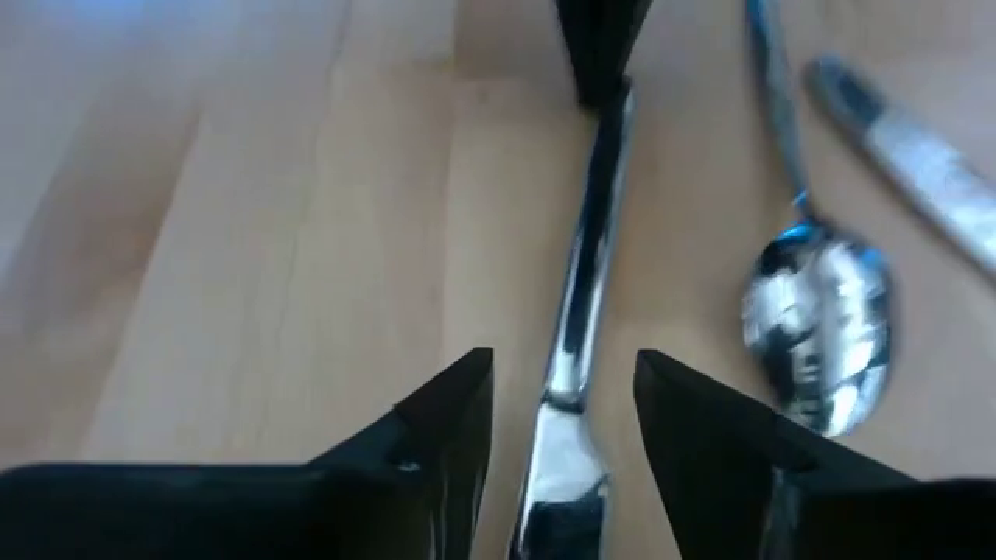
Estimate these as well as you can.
the slim shiny metal utensil at (953, 195) left-right relation to gripper = right
TCP approach distance the slim shiny metal utensil at (953, 195) (millimetres) = 54
gripper line to the slim shiny metal utensil at (953, 195), vertical (wrist cam) (millimetres) = 29 up
